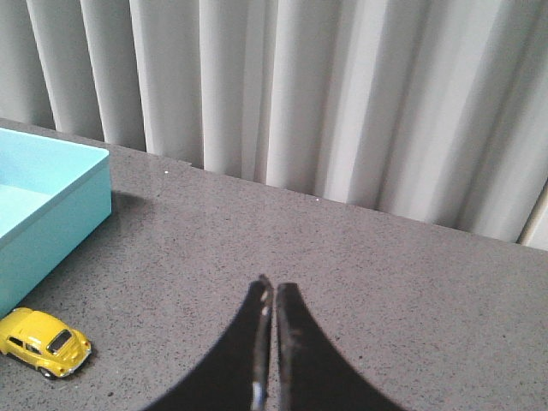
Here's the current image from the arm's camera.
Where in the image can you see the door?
Not in the image.

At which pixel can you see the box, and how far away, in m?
(51, 206), 0.500 metres

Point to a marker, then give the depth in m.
No marker in this image.

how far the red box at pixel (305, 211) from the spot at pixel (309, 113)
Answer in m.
Red box not visible.

